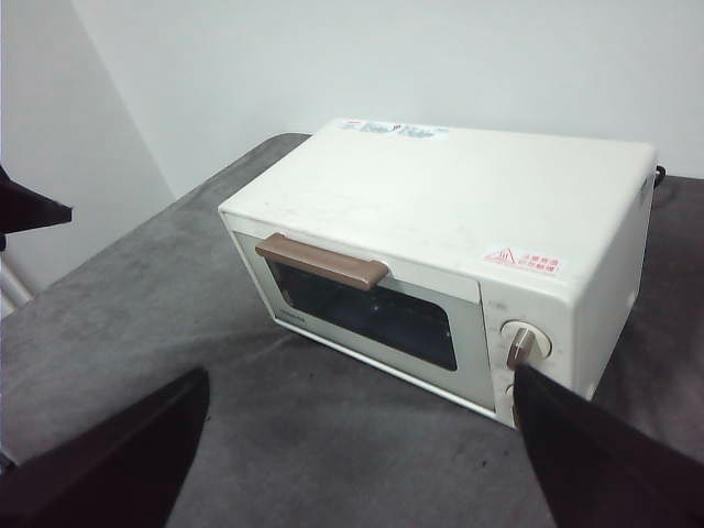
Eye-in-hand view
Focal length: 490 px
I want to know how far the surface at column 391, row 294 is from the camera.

About 430 mm

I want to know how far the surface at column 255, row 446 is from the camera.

About 512 mm

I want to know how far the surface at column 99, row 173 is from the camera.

About 1421 mm

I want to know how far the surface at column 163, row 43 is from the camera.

About 1119 mm

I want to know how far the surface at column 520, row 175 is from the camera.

About 423 mm

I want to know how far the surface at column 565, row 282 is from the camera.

About 320 mm

